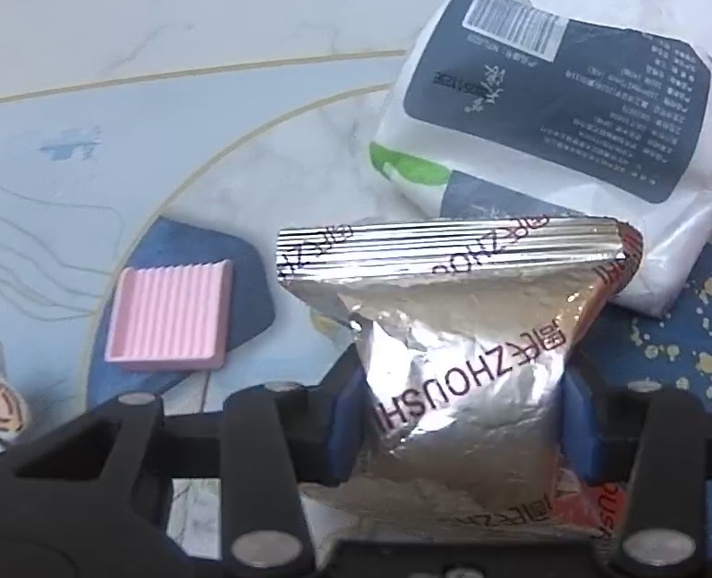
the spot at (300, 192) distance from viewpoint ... 25.6cm.
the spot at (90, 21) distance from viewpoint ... 34.5cm.
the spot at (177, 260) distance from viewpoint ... 25.1cm.
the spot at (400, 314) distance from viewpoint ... 13.5cm.
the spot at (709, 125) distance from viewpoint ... 17.5cm.
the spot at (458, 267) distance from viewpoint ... 14.0cm.
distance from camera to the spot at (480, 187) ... 21.1cm.
